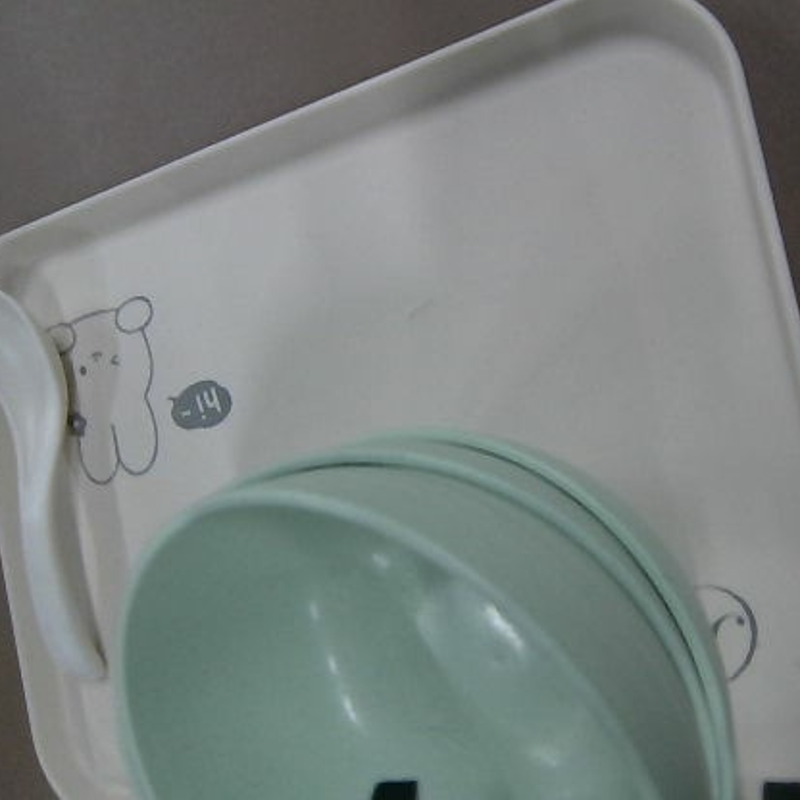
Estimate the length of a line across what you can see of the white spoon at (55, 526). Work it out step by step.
True span ≈ 14.2 cm
Edges: (3, 293), (90, 679)
Span in the image = √((90 − 3)² + (679 − 293)²) = 396 px
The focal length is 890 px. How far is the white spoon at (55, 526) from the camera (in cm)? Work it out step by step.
Distance = focal length × true span ÷ span in the image = 890 × 14.2 ÷ 396 = 31.9 cm
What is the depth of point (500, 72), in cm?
24.5
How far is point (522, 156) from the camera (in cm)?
24.3
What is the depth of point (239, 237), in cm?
28.7
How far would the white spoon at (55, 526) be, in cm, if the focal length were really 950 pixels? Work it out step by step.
Distance = focal length × true span ÷ span in the image = 950 × 14.2 ÷ 396 = 34.1 cm
